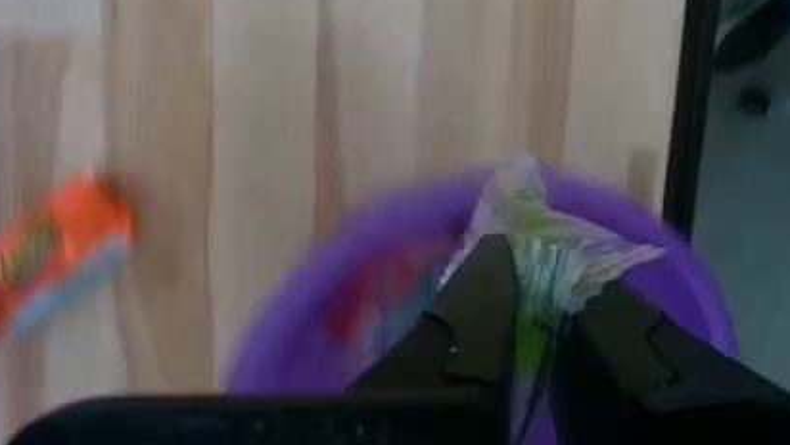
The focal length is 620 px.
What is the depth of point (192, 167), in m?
0.273
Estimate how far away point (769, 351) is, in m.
1.491
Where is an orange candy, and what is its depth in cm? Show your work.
Pixel: (43, 254)
Opposite edges: (13, 220), (76, 302)
Apparent size = √((76 − 13)² + (302 − 220)²) = 103 px
Physical size ≈ 4.4 cm
Depth = focal length × physical size / apparent size = 620 × 4.4 / 103 = 26.5 cm
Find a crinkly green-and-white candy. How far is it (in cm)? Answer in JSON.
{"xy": [537, 250], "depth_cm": 9.8}
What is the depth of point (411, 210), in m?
0.166
